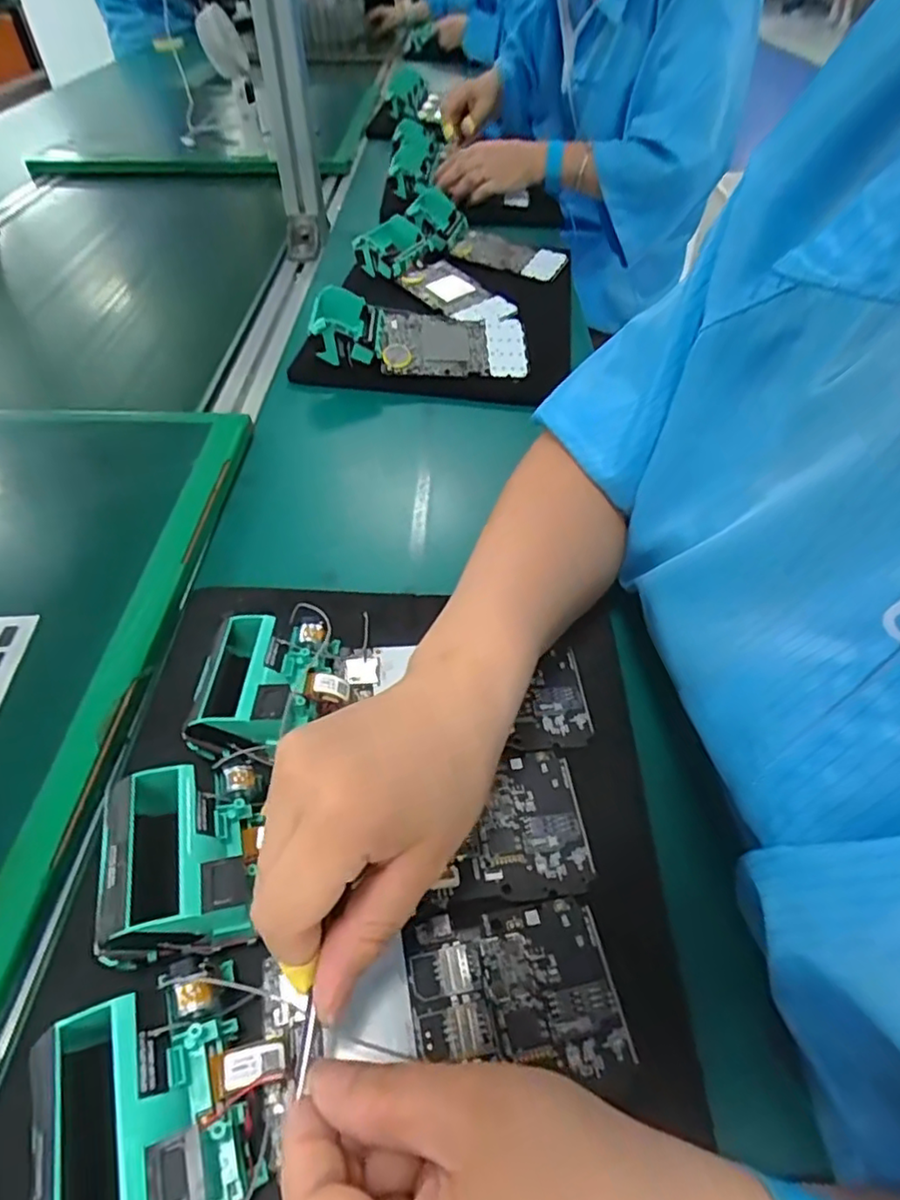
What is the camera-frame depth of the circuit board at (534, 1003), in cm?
23.9
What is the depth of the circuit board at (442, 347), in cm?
56.1
